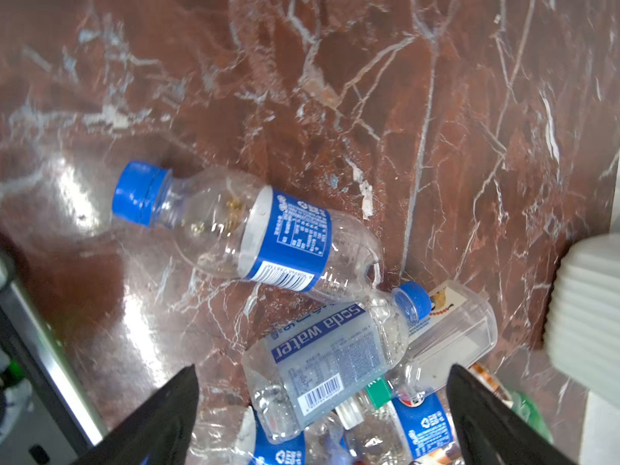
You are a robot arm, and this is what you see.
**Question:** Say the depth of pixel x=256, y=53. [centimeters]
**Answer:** roughly 17.8 centimeters

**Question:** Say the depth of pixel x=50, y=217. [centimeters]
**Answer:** roughly 15.6 centimeters

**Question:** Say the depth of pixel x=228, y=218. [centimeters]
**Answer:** roughly 14.2 centimeters

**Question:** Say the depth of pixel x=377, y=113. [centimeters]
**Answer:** roughly 22.0 centimeters

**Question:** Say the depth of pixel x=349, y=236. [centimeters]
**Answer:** roughly 17.4 centimeters

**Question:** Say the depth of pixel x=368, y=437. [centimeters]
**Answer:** roughly 23.8 centimeters

